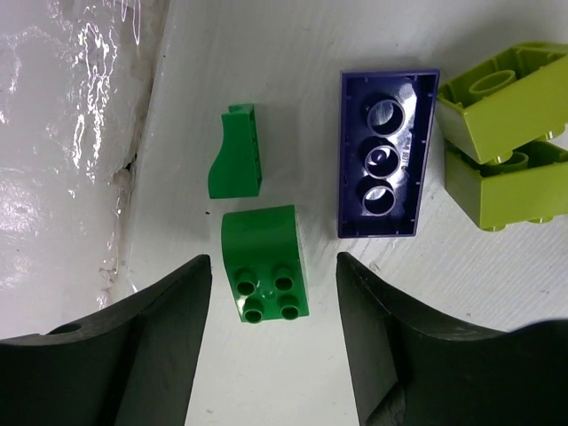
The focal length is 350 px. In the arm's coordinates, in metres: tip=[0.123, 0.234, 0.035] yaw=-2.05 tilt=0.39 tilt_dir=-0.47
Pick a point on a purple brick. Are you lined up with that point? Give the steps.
Purple brick: pixel (387, 106)
Going straight down, the gripper lands at: (273, 260)
Offset right in the image ≈ 0.042 m
Offset up in the image ≈ 0.063 m
Image right, in the arm's axes = (cos(yaw), sin(yaw)) = (cos(-2.05), sin(-2.05)) = (-0.461, -0.887)
Image up, in the arm's axes = (-sin(yaw), cos(yaw)) = (0.887, -0.461)
Move = offset right × image right + offset up × image up = 0.042 × (-0.461, -0.887) + 0.063 × (0.887, -0.461) = (0.037, -0.066) m
Goal = tip + move = (0.123, 0.234) + (0.037, -0.066) = (0.160, 0.168) m
Length of the move = √(0.037² + (-0.066)²) = 0.076 m
Lined up (within 0.02 m)? 0.076 ≥ 0.02, so no
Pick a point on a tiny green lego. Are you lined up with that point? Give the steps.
Tiny green lego: pixel (259, 239)
Going straight down, the gripper lands at: (273, 260)
Offset right in the image ≈ -0.005 m
Offset up in the image ≈ 0.011 m
Image right, in the arm's axes = (cos(yaw), sin(yaw)) = (cos(-2.05), sin(-2.05)) = (-0.461, -0.887)
Image up, in the arm's axes = (-sin(yaw), cos(yaw)) = (0.887, -0.461)
Move = offset right × image right + offset up × image up = -0.005 × (-0.461, -0.887) + 0.011 × (0.887, -0.461) = (0.012, -0.001) m
Goal = tip + move = (0.123, 0.234) + (0.012, -0.001) = (0.135, 0.233) m
Length of the move = √(0.012² + (-0.001)²) = 0.012 m
Lined up (within 0.02 m)? 0.012 < 0.02, so yes
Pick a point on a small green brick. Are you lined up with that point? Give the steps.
Small green brick: pixel (508, 104)
Going straight down, the gripper lands at: (273, 260)
Offset right in the image ≈ 0.070 m
Offset up in the image ≈ 0.068 m
Image right, in the arm's axes = (cos(yaw), sin(yaw)) = (cos(-2.05), sin(-2.05)) = (-0.461, -0.887)
Image up, in the arm's axes = (-sin(yaw), cos(yaw)) = (0.887, -0.461)
Move = offset right × image right + offset up × image up = 0.070 × (-0.461, -0.887) + 0.068 × (0.887, -0.461) = (0.028, -0.093) m
Goal = tip + move = (0.123, 0.234) + (0.028, -0.093) = (0.151, 0.141) m
Length of the move = √(0.028² + (-0.093)²) = 0.097 m
Lined up (within 0.02 m)? 0.097 ≥ 0.02, so no
